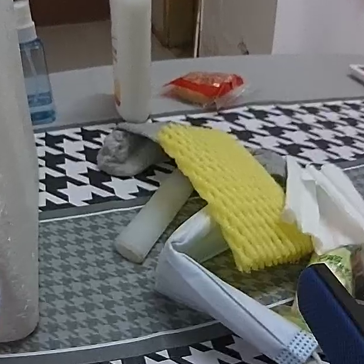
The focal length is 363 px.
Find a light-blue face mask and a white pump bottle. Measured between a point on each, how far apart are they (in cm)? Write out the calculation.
Light-blue face mask: at (226, 299), depth ≈ 15.3 cm
White pump bottle: at (131, 23), depth ≈ 30.7 cm
Gap in the image plane ≈ 19.2 cm
Depth gap = 30.7 - 15.3 = 15.4 cm
Total distance = sqrt(gap in the image plane^2 + depth gap^2) = sqrt(19.2^2 + 15.4^2) = 24.6 cm
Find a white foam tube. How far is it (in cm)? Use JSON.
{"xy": [156, 217], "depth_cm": 24.4}
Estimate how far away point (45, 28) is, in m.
3.515
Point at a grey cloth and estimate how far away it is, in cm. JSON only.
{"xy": [127, 152], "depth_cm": 29.9}
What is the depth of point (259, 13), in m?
1.399
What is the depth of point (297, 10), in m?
1.281
